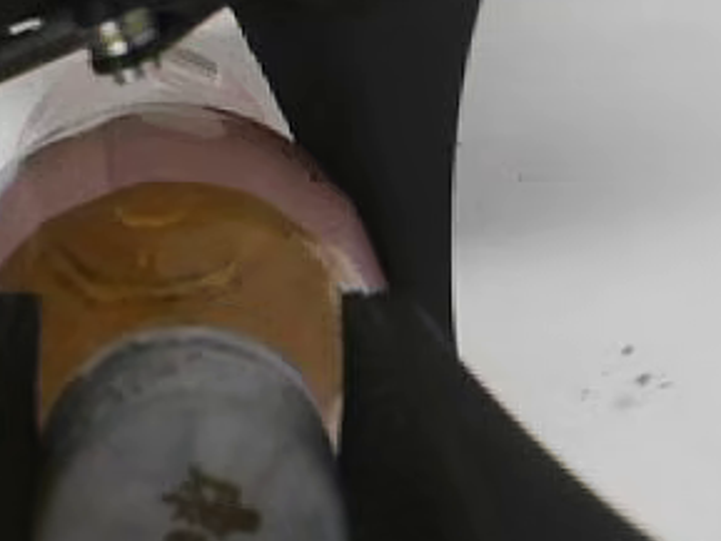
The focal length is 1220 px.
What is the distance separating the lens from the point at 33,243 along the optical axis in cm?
13.8

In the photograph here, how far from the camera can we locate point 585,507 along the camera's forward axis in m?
0.086

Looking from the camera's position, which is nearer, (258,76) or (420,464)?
(420,464)

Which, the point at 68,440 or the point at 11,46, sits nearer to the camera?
the point at 68,440

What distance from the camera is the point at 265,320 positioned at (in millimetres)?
136

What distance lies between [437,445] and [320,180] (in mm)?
75

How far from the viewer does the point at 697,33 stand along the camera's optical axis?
1.086ft

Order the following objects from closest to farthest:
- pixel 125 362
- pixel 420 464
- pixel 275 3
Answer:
1. pixel 420 464
2. pixel 125 362
3. pixel 275 3

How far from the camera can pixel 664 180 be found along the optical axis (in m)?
0.339

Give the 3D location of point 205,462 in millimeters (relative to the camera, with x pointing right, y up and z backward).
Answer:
(-13, -16, -104)

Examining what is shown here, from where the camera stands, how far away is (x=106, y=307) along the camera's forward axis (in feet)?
0.434

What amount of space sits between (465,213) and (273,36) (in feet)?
0.538

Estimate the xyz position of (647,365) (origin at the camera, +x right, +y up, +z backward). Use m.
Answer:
(0.077, -0.025, -0.352)

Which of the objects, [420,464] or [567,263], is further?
[567,263]

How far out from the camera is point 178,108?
0.522 ft

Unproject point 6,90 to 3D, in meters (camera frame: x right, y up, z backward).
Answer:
(-0.090, 0.045, -0.303)

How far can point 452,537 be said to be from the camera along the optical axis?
8.3 centimetres

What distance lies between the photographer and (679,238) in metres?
0.344

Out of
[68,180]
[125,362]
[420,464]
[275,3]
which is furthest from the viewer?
[275,3]

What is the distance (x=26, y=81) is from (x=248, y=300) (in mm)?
190

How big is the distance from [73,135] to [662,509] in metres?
0.254

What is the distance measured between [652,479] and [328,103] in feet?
0.747
